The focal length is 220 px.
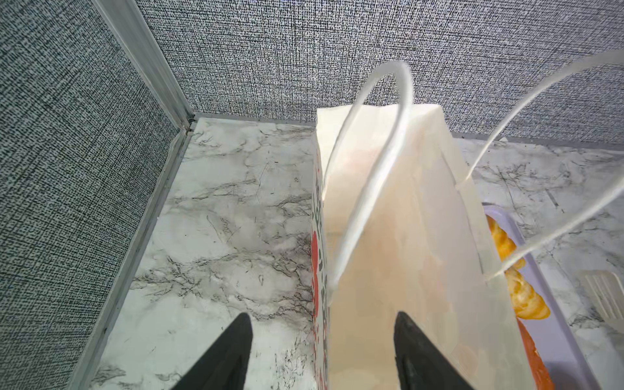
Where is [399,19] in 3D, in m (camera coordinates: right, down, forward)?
(0.140, -0.301, 0.389)

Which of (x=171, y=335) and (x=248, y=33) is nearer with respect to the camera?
(x=171, y=335)

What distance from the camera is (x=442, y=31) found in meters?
0.402

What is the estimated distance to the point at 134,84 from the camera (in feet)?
1.397

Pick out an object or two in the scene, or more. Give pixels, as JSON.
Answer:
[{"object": "paper bag", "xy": [405, 236]}]

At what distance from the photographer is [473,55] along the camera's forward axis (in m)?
0.431

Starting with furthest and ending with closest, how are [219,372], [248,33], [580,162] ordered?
[580,162]
[248,33]
[219,372]

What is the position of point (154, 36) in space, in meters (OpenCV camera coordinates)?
(-0.322, -0.294, 0.420)

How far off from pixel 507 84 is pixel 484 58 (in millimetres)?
92

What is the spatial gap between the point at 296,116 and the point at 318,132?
1.314 feet

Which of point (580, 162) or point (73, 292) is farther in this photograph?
point (580, 162)

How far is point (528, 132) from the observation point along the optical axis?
562mm

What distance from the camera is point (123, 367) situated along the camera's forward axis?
12.12 inches

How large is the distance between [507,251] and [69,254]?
702 mm

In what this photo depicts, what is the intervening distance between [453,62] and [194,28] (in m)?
0.509

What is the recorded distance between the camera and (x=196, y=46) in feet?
1.426

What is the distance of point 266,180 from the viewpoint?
18.01 inches

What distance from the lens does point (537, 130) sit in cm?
55.9
